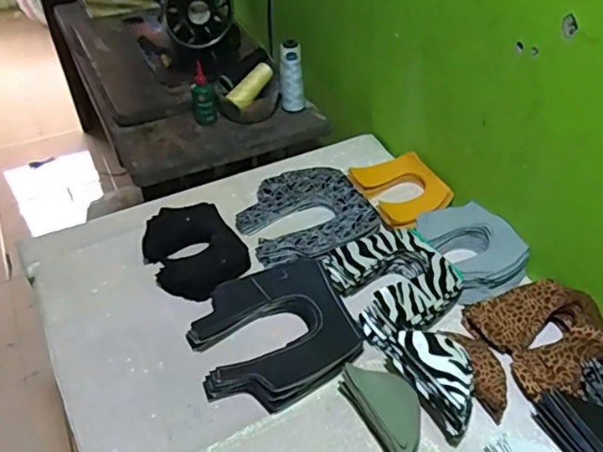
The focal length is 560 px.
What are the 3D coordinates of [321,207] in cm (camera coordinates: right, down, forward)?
(3.1, -3.0, 88.0)

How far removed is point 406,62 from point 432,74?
0.237 ft

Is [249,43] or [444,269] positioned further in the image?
[249,43]

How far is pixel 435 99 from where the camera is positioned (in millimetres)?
825

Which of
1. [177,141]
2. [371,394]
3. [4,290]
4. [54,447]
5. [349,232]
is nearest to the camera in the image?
[371,394]

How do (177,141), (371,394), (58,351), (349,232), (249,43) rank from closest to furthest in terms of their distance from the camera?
(371,394) → (58,351) → (349,232) → (177,141) → (249,43)

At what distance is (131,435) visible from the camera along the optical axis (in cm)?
61.5

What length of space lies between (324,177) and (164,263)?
0.28 metres

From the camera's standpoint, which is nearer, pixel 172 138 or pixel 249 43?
pixel 172 138

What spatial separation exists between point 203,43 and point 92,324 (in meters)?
0.60

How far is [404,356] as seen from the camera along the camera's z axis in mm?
622

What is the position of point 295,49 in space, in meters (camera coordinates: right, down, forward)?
(-0.011, -0.332, 1.060)

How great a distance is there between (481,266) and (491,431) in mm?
228

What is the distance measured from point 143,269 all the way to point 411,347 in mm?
394

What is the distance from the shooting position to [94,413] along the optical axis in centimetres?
63.6

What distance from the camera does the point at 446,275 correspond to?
0.71m

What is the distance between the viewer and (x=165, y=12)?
103.6cm

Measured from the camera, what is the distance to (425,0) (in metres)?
0.78

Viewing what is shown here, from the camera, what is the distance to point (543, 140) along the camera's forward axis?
661 mm

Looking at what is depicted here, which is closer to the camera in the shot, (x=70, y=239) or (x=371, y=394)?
(x=371, y=394)

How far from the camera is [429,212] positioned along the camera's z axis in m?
0.82

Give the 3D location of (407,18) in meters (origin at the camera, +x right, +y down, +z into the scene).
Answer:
(0.161, -0.315, 0.847)

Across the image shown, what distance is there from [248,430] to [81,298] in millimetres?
306
